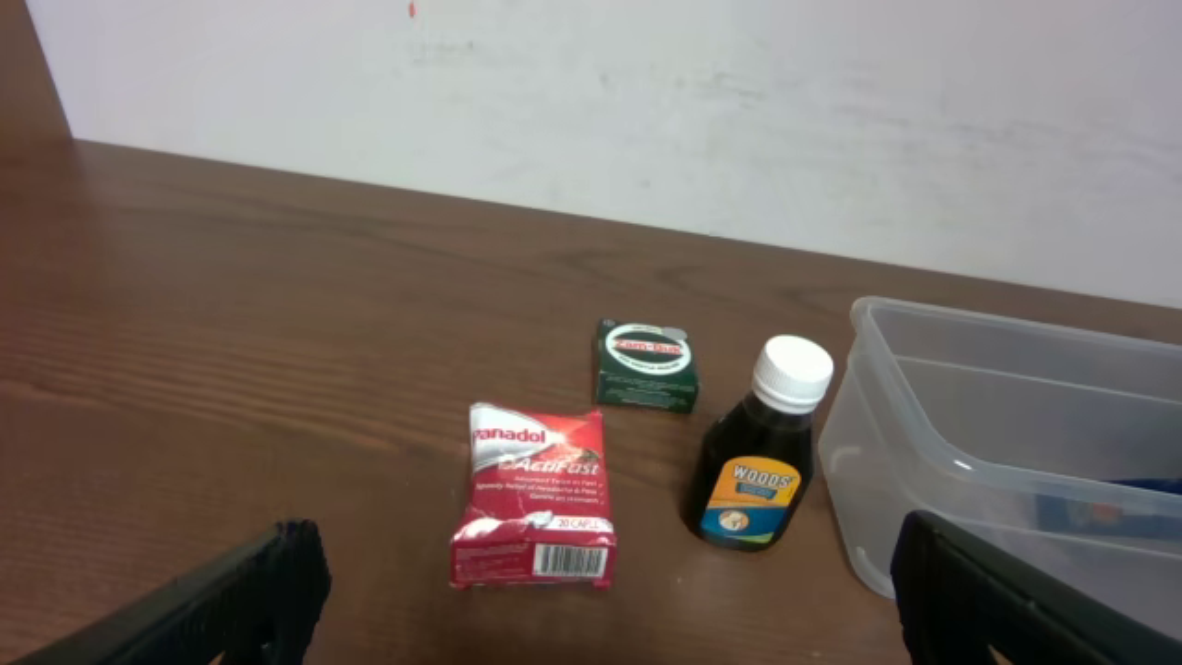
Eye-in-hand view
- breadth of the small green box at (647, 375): 6 cm
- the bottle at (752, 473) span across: 5 cm
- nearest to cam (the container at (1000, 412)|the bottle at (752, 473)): the bottle
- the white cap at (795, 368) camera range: 24 cm
